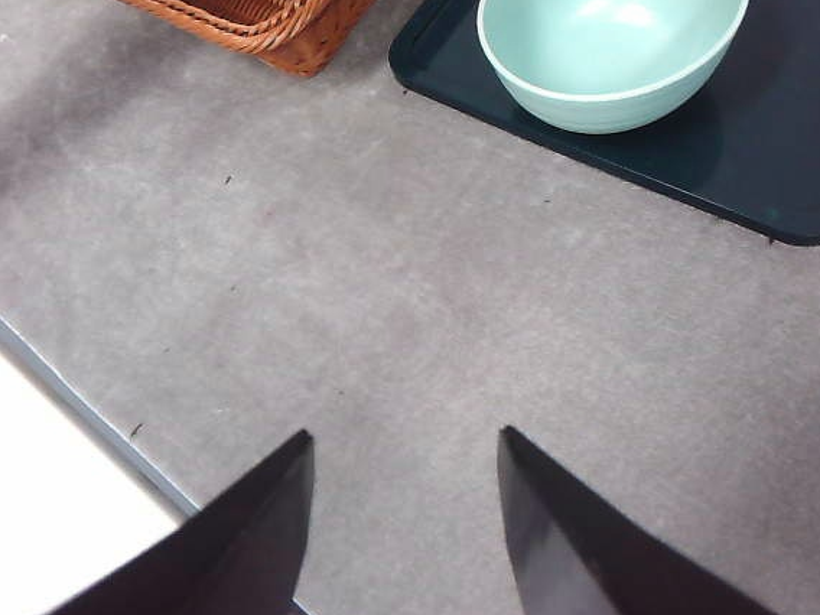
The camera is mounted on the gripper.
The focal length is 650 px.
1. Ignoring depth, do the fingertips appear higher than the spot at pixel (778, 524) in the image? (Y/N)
Y.
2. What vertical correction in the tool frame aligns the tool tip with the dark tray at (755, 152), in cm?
Go 2.2 centimetres up.
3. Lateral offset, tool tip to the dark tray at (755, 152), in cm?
Roughly 16.7 centimetres right.
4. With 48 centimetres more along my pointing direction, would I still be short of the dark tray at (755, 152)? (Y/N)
N
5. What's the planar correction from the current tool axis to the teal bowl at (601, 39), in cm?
Move 11.0 centimetres right and 7.3 centimetres up.
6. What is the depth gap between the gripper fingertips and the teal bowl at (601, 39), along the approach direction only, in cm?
It's 28.5 centimetres.
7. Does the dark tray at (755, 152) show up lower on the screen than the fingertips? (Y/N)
N.
